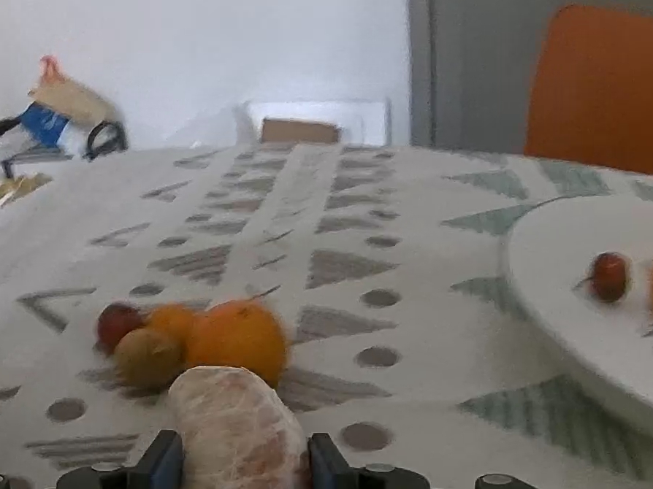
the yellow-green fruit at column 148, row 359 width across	3.0 cm
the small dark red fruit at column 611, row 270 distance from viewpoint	23.0 cm
